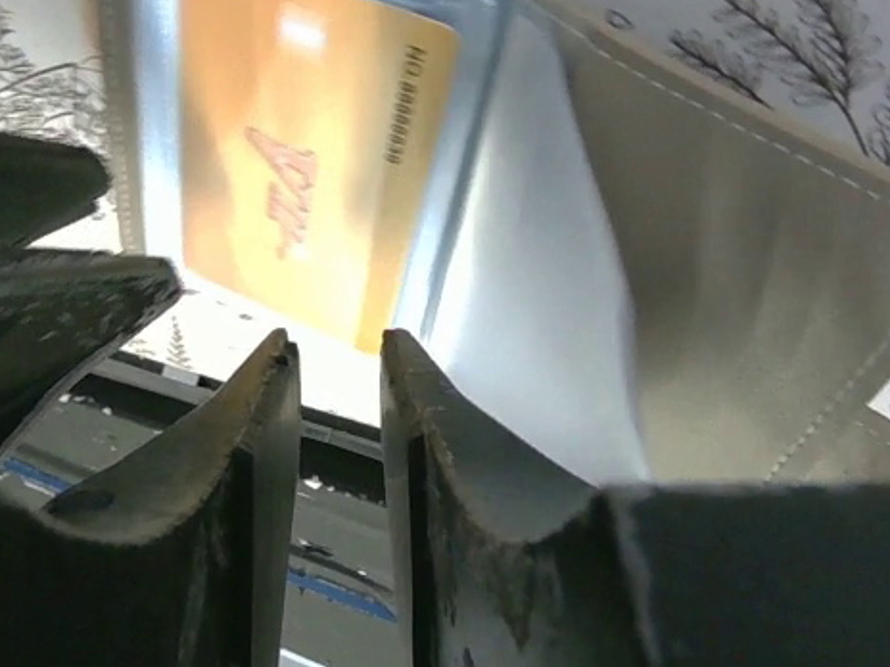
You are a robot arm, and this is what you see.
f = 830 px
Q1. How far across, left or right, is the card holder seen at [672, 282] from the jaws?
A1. right: 6.3 centimeters

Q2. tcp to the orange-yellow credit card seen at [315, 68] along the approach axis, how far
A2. about 4.7 centimeters

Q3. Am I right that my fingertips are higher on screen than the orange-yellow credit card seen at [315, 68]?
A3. no

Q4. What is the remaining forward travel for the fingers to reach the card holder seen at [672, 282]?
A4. about 1.3 centimeters

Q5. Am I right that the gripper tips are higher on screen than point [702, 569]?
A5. yes

